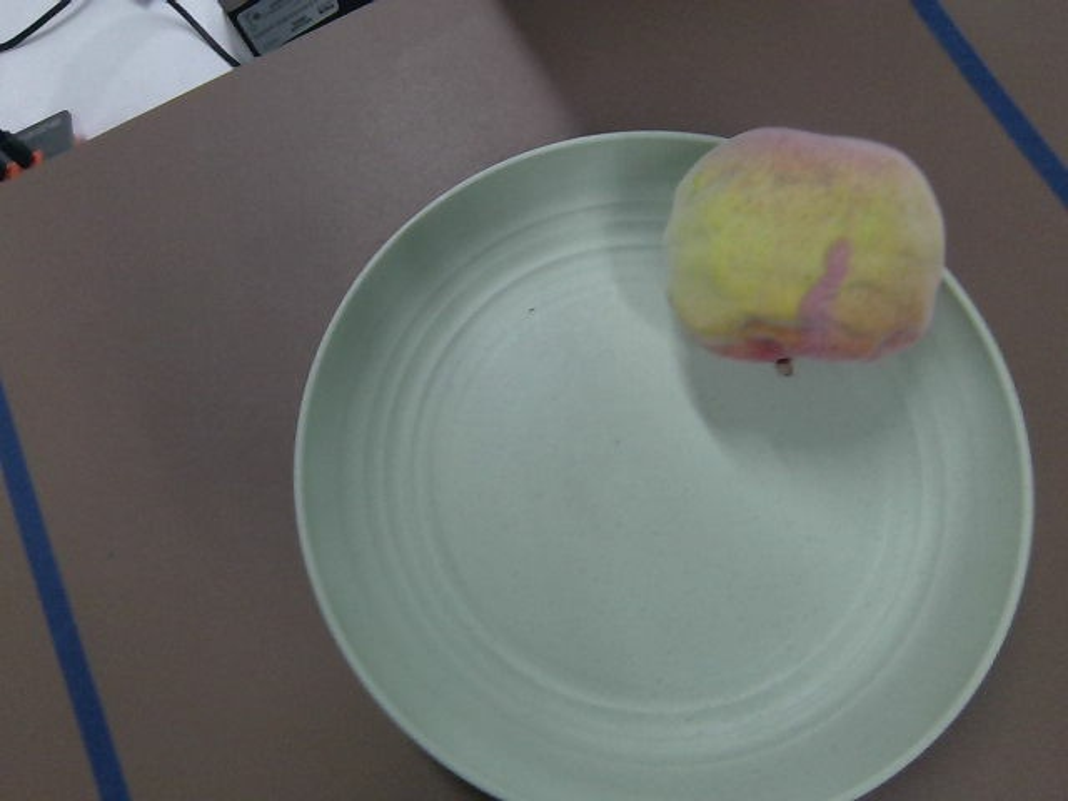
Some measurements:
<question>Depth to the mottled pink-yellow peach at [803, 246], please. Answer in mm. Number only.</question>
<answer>207</answer>
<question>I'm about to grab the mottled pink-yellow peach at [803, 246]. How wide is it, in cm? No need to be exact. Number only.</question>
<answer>7</answer>
